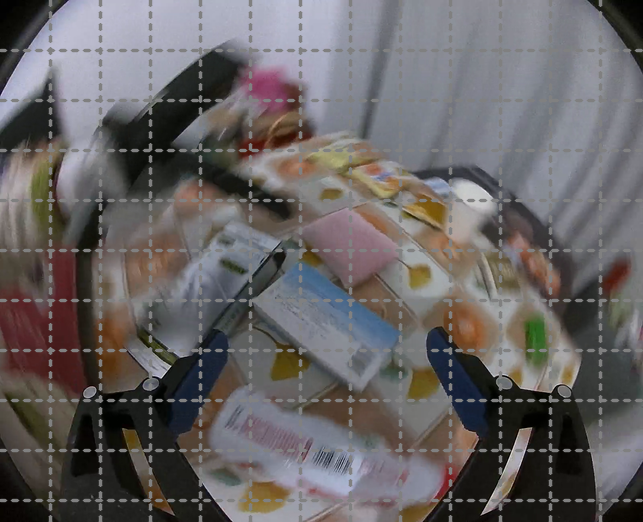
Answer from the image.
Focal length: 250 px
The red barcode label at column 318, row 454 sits 15.9 centimeters from the camera.
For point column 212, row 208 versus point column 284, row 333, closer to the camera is point column 284, row 333.
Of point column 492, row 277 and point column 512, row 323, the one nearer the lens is point column 512, row 323.
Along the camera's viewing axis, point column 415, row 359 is 22.3 centimeters out.
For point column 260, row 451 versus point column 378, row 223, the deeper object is point column 378, row 223.
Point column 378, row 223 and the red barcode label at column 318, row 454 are 29.0 centimeters apart.
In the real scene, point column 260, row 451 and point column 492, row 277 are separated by 36.4 centimeters, point to point.
